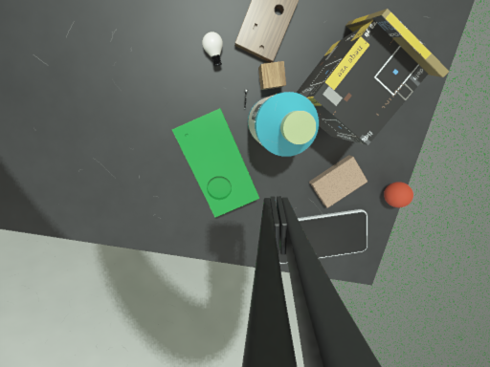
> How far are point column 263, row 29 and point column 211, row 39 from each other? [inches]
About 2.8 in
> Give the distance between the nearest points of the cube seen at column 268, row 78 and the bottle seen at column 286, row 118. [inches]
About 0.4 in
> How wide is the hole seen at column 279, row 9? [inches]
About 0.5 in
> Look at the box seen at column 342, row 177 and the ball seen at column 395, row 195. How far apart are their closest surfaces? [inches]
About 1.3 in
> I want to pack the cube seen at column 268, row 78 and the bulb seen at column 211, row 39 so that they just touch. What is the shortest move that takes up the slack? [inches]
About 2.0 in
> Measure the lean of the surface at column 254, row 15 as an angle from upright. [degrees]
About 90 deg
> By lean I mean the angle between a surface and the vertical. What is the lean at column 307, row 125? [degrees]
About 90 deg
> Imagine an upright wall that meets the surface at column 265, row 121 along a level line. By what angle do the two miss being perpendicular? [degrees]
About 57 deg
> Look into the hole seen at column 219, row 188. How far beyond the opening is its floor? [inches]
About 0.4 in
